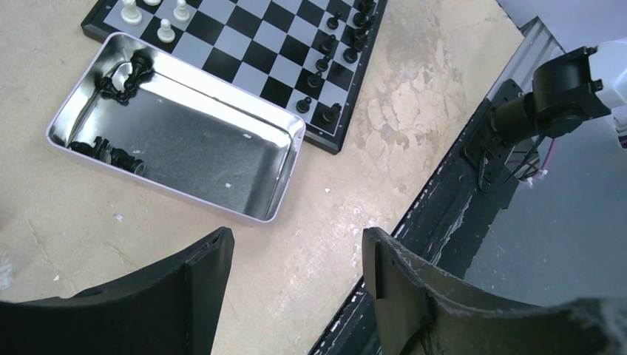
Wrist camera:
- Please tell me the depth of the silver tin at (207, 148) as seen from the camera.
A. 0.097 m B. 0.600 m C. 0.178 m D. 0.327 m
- D.
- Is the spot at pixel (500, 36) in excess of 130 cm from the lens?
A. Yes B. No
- B.
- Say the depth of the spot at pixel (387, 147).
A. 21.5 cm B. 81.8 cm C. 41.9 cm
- C.
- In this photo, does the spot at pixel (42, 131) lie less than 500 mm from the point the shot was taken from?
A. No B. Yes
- B.
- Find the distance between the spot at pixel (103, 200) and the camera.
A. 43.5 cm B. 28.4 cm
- B.
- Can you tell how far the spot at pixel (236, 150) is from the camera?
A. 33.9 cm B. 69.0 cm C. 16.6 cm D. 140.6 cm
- A.
